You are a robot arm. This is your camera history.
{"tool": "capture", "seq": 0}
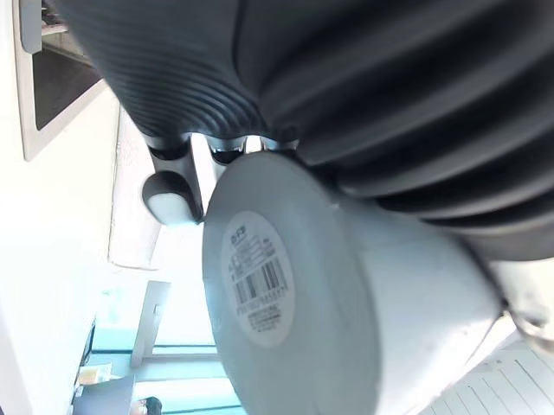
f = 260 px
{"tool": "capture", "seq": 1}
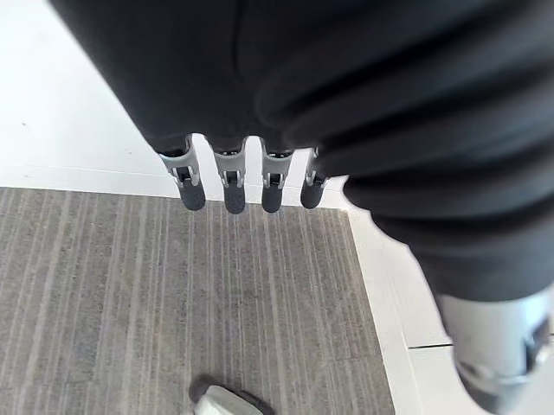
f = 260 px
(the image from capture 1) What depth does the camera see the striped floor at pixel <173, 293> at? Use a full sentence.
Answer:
By my estimate, the striped floor at pixel <173, 293> is 58.1 centimetres from the camera.
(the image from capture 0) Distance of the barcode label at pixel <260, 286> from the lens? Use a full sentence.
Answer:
The distance from the camera to the barcode label at pixel <260, 286> is 9.1 centimetres.
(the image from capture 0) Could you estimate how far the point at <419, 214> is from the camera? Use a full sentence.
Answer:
The depth of the point at <419, 214> is 6.1 centimetres.
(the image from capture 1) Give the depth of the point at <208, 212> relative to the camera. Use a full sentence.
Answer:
The estimated depth of the point at <208, 212> from the camera is 70.0 centimetres.
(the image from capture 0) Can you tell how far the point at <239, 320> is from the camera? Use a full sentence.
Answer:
Seen from the camera, the point at <239, 320> lies at a depth of 10.1 centimetres.
